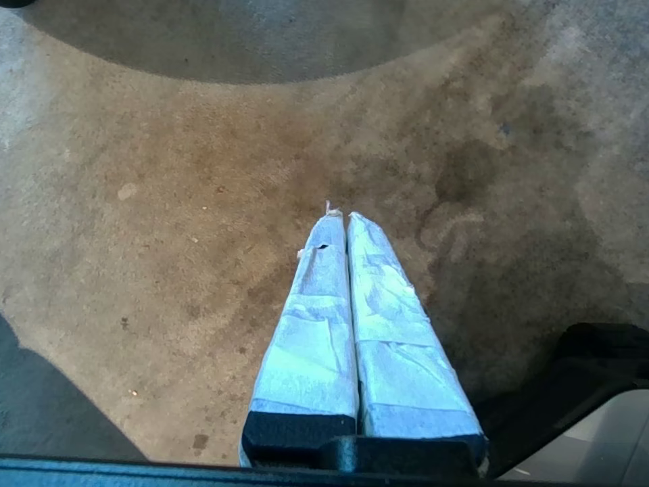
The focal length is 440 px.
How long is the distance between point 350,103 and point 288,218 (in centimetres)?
16.7

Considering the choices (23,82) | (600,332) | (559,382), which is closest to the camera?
(559,382)

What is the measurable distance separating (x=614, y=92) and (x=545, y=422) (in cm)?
44.3

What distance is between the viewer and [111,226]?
560 millimetres

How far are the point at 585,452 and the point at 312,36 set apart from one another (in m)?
0.522

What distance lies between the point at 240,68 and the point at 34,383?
502 mm

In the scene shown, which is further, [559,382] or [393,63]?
[393,63]

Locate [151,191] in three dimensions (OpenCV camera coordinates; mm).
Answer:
(-227, -67, 560)

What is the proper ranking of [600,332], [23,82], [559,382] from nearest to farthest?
[559,382] < [600,332] < [23,82]

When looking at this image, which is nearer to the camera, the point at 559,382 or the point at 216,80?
the point at 559,382

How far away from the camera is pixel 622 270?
0.577 meters

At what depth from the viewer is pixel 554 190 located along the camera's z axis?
1.878 feet

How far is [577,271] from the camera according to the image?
1.892ft

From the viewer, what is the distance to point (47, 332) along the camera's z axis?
1.845ft

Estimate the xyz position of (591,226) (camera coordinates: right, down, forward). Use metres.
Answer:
(0.342, -0.022, 0.575)

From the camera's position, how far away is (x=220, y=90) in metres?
0.559

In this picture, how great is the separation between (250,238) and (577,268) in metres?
0.424

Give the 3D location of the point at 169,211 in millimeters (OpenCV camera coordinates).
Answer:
(-203, -42, 561)

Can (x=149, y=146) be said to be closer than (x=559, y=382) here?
No

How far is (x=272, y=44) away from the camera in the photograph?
559 mm

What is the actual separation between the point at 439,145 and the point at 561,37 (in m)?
0.203

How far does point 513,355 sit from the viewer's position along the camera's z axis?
22.79 inches

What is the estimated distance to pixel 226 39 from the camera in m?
0.558
